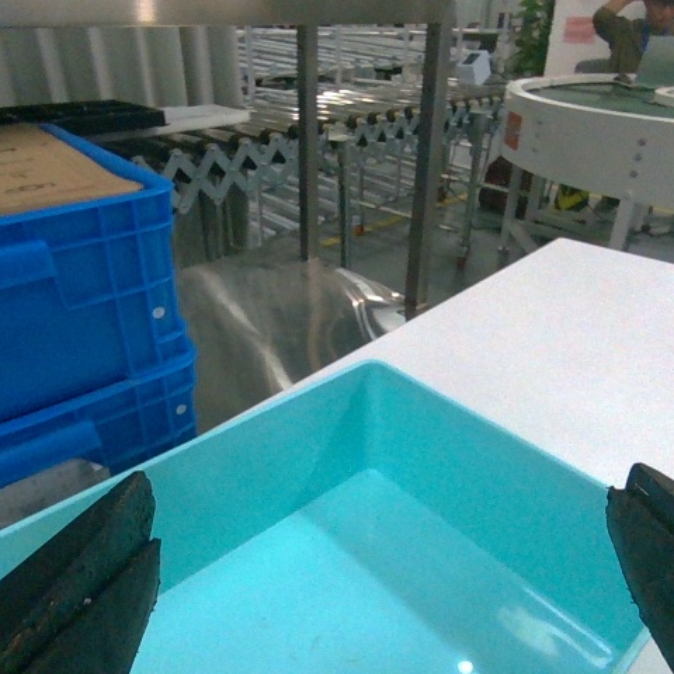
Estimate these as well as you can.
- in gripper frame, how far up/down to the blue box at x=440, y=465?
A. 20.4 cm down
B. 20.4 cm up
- A
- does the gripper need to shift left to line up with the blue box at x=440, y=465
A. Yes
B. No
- B
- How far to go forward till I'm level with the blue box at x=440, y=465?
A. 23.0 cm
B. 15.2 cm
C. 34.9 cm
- A
